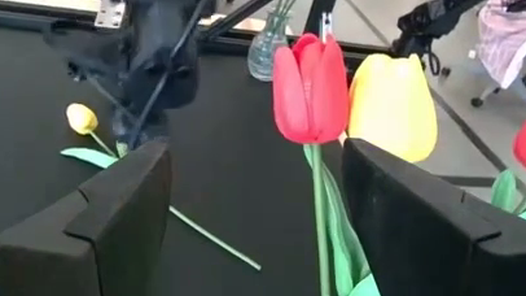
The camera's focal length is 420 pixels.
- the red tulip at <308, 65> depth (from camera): 16.9cm
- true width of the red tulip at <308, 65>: 3.0cm
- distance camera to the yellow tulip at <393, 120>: 16.4cm
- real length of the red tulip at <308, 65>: 4.5cm
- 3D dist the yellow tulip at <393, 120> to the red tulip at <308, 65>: 3.9cm
